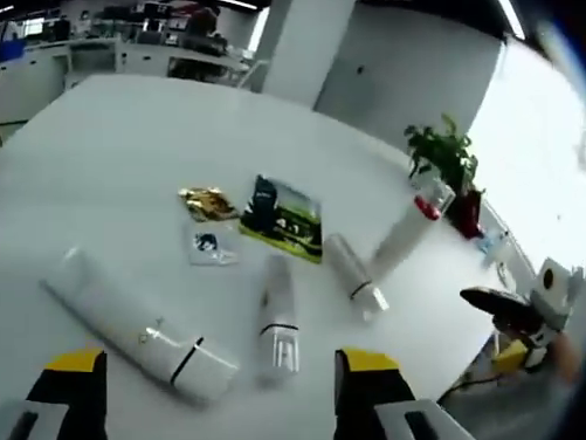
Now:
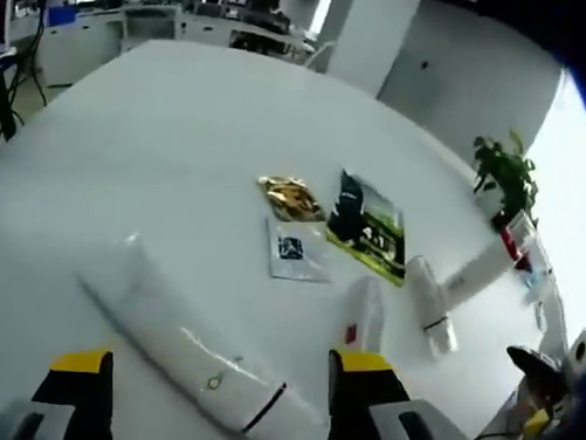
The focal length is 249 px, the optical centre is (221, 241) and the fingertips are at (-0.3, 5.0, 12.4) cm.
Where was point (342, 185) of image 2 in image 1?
[256, 187]
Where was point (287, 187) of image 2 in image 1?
[204, 196]
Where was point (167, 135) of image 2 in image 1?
[106, 164]
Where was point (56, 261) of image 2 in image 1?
[22, 272]
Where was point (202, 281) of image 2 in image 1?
[134, 274]
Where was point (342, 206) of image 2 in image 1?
[255, 204]
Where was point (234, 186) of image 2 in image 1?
[159, 200]
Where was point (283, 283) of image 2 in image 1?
[201, 271]
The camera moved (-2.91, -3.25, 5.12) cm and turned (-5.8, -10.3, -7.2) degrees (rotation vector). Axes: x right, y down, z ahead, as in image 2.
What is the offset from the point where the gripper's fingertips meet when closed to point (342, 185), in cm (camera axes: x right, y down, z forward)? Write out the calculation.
Match in image 1: (256, 187)
Lens distortion: too large to triangulate
Depth ~ 29.6 cm
Right of the camera ~ 15.9 cm
Down from the camera ~ -7.4 cm
Offset = (right, down, depth) - fingertips = (15.9, -7.4, 29.6) - (-0.3, 5.0, 12.4) = (16.2, -12.4, 17.2) cm
Between the fingers? no
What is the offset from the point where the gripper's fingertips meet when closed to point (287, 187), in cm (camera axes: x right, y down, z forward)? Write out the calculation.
Match in image 1: (204, 196)
Lens distortion: too large to triangulate
Depth ~ 27.4 cm
Right of the camera ~ 7.5 cm
Down from the camera ~ -6.1 cm
Offset = (right, down, depth) - fingertips = (7.5, -6.1, 27.4) - (-0.3, 5.0, 12.4) = (7.8, -11.1, 15.0) cm
Between the fingers? no
